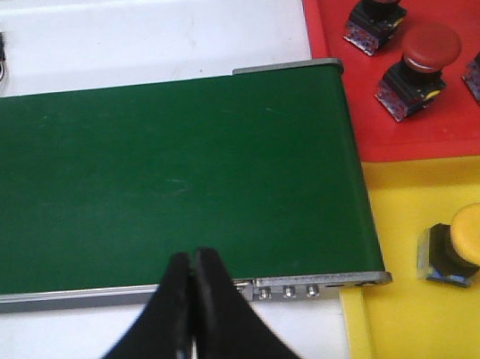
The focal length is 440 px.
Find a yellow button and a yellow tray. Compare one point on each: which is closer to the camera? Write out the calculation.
Yellow button: at (467, 234), depth ~ 25.4 cm
Yellow tray: at (417, 266), depth ~ 31.8 cm
Compare the depths: 25.4 < 31.8
Answer: yellow button
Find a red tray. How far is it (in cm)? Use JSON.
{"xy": [386, 133], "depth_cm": 36.7}
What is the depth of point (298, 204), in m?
0.282
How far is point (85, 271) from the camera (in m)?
0.279
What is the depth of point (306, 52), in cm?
41.4
